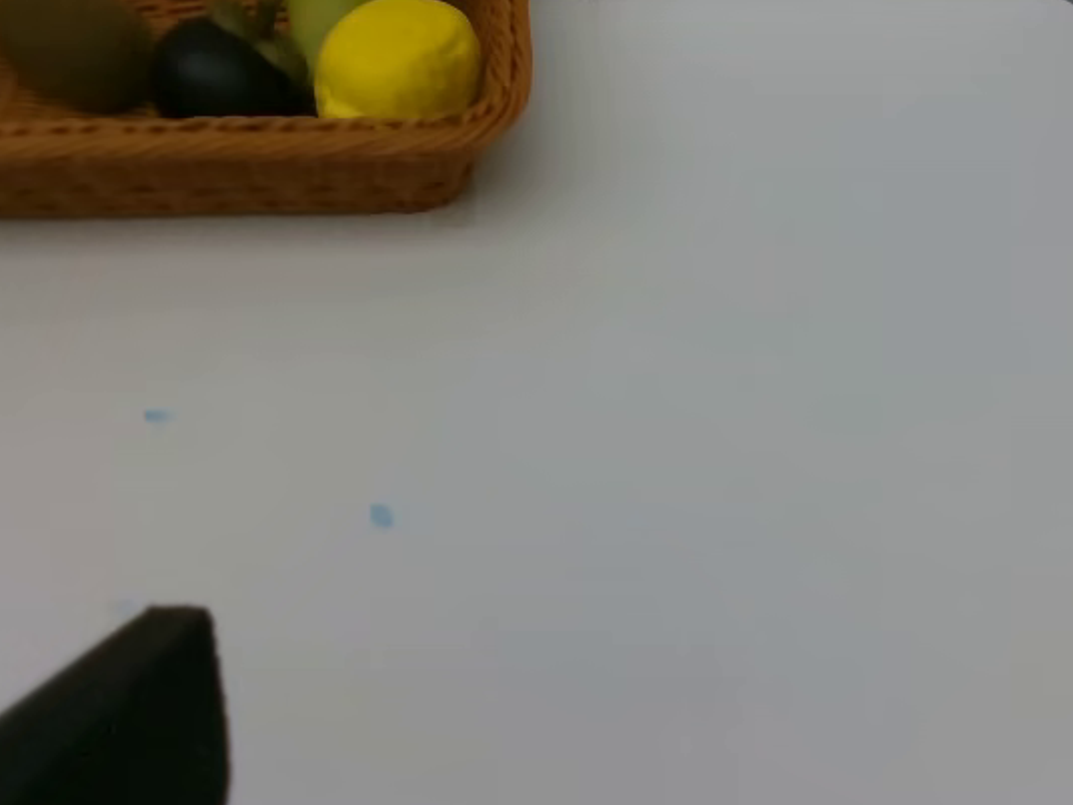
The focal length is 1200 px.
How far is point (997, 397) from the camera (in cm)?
48.1
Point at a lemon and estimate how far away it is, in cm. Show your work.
Position in the image: (401, 57)
Edges: (321, 56), (481, 56)
Size in the image = 481 - 321 = 160 px
Physical size ≈ 6.7 cm
Depth = focal length × physical size / size in the image = 1200 × 6.7 / 160 = 50.2 cm
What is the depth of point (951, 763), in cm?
37.8
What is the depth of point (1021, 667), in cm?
40.1
